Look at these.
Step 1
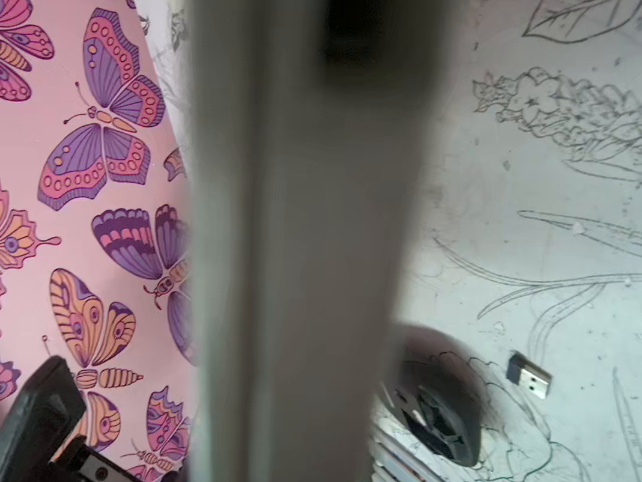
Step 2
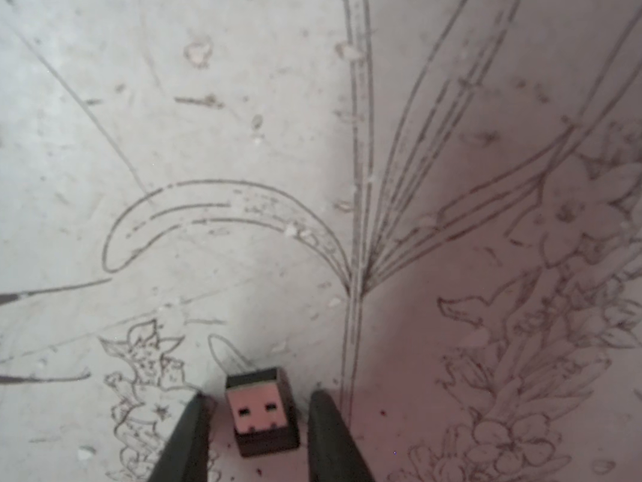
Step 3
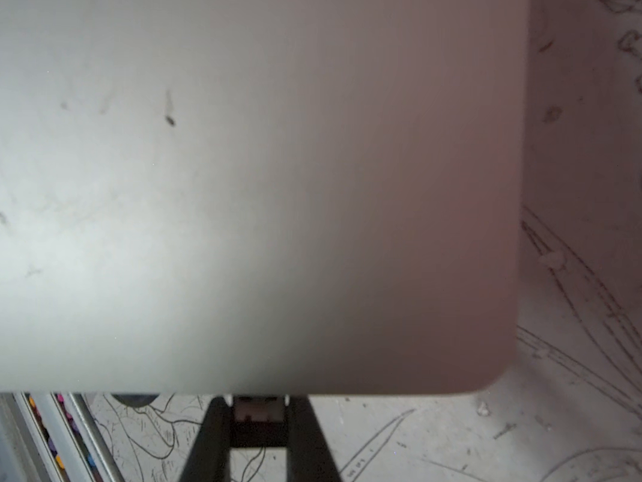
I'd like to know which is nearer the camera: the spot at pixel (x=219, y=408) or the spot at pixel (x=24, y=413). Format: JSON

{"answer": "spot at pixel (x=219, y=408)"}

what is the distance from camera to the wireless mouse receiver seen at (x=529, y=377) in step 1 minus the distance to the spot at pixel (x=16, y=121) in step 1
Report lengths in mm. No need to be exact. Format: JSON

{"answer_mm": -271}

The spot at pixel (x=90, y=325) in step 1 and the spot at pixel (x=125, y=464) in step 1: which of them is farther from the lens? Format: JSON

{"answer": "spot at pixel (x=90, y=325) in step 1"}

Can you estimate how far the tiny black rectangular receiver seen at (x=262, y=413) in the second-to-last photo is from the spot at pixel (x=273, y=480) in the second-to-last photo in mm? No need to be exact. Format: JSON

{"answer_mm": 29}

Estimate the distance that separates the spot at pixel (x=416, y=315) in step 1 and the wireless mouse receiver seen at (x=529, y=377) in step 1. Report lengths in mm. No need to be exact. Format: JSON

{"answer_mm": 75}

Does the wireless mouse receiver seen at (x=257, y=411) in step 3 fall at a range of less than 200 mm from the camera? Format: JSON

{"answer": true}

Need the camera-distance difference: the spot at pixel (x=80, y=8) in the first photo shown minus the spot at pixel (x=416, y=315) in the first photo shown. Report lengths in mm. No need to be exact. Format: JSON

{"answer_mm": 235}

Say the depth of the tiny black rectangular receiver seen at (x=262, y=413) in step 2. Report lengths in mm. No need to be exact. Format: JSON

{"answer_mm": 95}

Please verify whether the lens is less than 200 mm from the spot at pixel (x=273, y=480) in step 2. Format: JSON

{"answer": true}

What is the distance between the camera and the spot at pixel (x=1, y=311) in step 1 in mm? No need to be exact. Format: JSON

{"answer_mm": 555}

